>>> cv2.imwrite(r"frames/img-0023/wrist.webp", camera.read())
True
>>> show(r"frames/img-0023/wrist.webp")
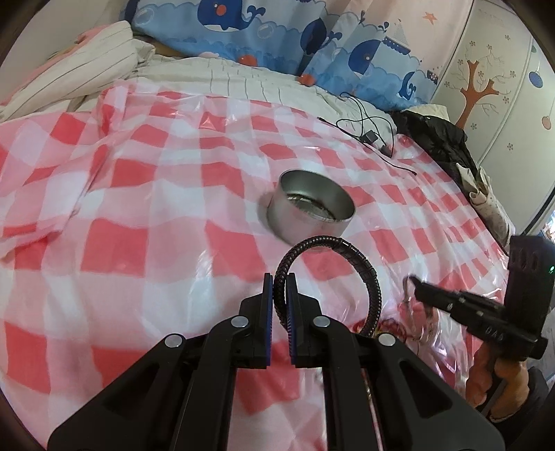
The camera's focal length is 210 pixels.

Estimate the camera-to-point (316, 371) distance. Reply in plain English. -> Seen from the camera, point (316, 371) lies at a depth of 141 mm.
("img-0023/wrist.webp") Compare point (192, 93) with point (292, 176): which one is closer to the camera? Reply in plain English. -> Of point (292, 176) and point (192, 93), the one nearer the lens is point (292, 176).
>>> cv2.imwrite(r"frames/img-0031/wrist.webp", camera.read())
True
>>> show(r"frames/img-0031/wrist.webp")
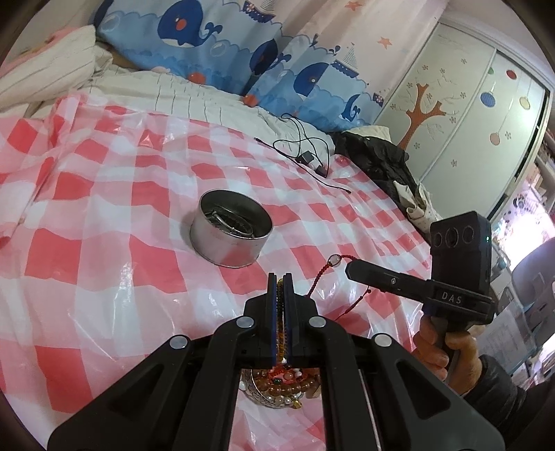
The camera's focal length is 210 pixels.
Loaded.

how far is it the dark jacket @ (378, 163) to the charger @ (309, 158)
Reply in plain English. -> The distance of the dark jacket @ (378, 163) from the charger @ (309, 158) is about 311 mm.
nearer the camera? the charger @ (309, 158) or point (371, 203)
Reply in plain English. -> Between point (371, 203) and the charger @ (309, 158), the nearer to the camera turns out to be point (371, 203).
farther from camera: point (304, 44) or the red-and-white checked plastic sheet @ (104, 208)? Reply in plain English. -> Between point (304, 44) and the red-and-white checked plastic sheet @ (104, 208), the object deeper in the scene is point (304, 44).
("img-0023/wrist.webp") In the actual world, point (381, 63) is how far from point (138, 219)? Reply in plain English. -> A straight line from point (381, 63) to point (138, 219) would be 1215 mm long.
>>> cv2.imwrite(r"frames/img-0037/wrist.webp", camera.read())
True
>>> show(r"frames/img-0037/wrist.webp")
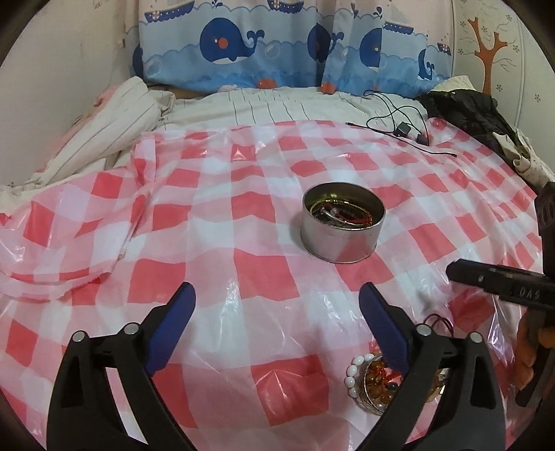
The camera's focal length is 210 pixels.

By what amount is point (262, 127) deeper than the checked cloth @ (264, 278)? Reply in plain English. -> The difference in camera distance, point (262, 127) minus the checked cloth @ (264, 278), is 284 mm.
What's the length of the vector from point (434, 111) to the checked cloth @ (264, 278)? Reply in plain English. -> As the crow flies, point (434, 111) to the checked cloth @ (264, 278) is 879 mm.
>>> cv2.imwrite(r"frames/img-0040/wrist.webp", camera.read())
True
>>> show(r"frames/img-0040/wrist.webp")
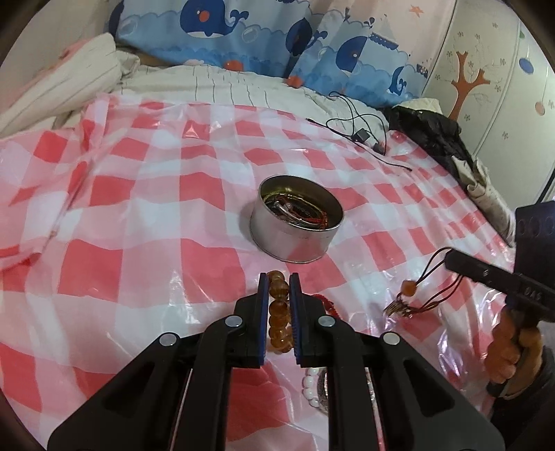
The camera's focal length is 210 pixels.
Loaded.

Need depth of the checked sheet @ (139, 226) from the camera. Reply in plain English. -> Measured from the camera, the checked sheet @ (139, 226) is 163 mm away.
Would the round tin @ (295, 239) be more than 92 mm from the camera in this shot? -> yes
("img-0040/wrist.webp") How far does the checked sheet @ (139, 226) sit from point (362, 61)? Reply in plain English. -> The checked sheet @ (139, 226) lies at a distance from point (362, 61) of about 1151 mm.
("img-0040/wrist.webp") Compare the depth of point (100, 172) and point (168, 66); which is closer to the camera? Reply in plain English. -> Between point (168, 66) and point (100, 172), the nearer to the camera turns out to be point (100, 172).
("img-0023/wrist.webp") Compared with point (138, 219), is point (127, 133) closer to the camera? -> no
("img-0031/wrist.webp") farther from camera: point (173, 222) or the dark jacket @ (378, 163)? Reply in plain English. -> In terms of distance to the camera, between point (173, 222) and the dark jacket @ (378, 163) the larger belongs to the dark jacket @ (378, 163).
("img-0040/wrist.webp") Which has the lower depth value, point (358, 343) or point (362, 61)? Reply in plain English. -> Point (358, 343) and point (362, 61) differ in depth, and the closer of them is point (358, 343).
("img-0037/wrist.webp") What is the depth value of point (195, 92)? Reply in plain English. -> Relative to the camera, point (195, 92) sits at a depth of 717 mm.
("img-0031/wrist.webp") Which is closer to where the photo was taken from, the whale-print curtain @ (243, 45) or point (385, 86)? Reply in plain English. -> Between the whale-print curtain @ (243, 45) and point (385, 86), the one closer to the camera is the whale-print curtain @ (243, 45).
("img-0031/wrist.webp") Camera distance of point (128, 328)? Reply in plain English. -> Point (128, 328) is at a depth of 121 mm.
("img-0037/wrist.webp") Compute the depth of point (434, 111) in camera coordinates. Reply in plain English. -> Point (434, 111) has a depth from the camera of 566 mm.
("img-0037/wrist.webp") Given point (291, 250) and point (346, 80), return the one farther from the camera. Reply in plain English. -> When point (291, 250) and point (346, 80) are compared by camera distance, the farther is point (346, 80).
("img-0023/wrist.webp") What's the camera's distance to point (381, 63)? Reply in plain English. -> Looking through the camera, point (381, 63) is about 760 mm away.
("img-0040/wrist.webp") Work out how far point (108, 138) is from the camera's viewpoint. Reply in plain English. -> The range from the camera to point (108, 138) is 258 mm.
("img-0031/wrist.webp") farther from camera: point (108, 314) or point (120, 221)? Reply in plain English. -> Between point (120, 221) and point (108, 314), the one that lies farther from the camera is point (120, 221).
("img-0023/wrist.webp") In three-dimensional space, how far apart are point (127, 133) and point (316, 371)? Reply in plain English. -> As the crow flies, point (127, 133) to point (316, 371) is 381 mm.
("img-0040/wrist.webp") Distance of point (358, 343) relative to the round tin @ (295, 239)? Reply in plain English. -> The segment joining the round tin @ (295, 239) and point (358, 343) has a length of 141 mm.
